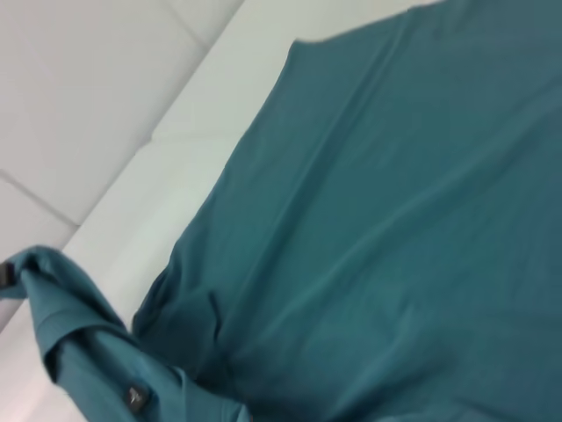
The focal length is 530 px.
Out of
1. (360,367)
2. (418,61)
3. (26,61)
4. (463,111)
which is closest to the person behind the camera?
(360,367)

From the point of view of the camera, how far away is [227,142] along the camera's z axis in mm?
690

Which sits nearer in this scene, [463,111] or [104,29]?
[463,111]

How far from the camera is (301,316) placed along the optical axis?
1.322 feet

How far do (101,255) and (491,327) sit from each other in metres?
0.552

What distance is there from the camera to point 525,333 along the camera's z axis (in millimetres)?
294

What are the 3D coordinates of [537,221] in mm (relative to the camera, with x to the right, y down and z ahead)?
(156, 6, 334)

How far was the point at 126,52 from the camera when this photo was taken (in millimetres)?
871

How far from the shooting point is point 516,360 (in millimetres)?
288

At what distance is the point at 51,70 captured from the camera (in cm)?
79.5

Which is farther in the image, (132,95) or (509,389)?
(132,95)

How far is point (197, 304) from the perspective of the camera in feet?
1.631

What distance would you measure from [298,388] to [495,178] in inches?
7.89

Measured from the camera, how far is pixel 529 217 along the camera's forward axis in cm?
34.0

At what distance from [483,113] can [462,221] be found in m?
0.108

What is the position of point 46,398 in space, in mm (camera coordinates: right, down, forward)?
(-258, 200, 579)

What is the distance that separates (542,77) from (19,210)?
0.702m

